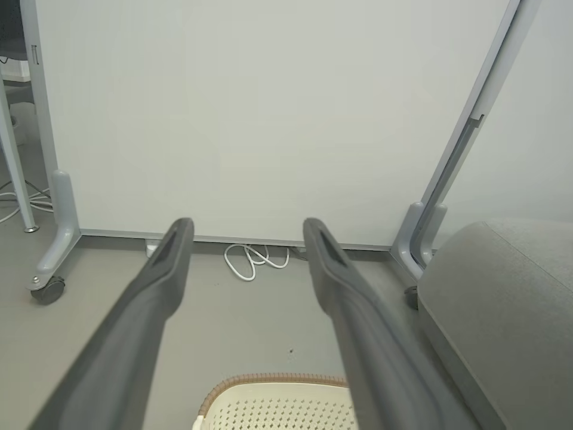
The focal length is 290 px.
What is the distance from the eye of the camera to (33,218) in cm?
77.4

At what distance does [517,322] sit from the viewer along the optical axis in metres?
0.478

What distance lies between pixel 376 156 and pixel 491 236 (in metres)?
0.311

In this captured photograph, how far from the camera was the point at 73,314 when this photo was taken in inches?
23.28

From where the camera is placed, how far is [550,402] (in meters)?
0.412

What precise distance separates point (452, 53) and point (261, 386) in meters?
0.769

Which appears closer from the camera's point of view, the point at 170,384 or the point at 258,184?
the point at 170,384

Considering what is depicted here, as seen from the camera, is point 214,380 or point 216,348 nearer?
point 214,380

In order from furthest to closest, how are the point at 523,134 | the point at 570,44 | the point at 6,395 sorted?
the point at 523,134, the point at 570,44, the point at 6,395

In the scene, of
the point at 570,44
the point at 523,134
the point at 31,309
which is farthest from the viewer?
the point at 523,134

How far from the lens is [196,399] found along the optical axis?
0.514m

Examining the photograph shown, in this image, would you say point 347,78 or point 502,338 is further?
point 347,78

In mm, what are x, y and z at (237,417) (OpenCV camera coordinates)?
(-73, 304, 436)

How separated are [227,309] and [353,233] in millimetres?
428

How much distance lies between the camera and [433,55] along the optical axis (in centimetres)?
66.1

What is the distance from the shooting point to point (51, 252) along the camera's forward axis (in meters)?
0.622

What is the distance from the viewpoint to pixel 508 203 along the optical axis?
0.935 meters

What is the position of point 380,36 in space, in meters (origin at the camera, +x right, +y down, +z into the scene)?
(0.197, -0.377, 0.617)

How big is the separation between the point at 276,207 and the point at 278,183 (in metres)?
0.074

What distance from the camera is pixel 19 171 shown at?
2.393 feet

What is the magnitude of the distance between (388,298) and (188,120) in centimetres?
70.9

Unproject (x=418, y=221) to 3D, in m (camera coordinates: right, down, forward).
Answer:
(0.387, 0.019, 0.905)

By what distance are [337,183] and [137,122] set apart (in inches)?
20.07
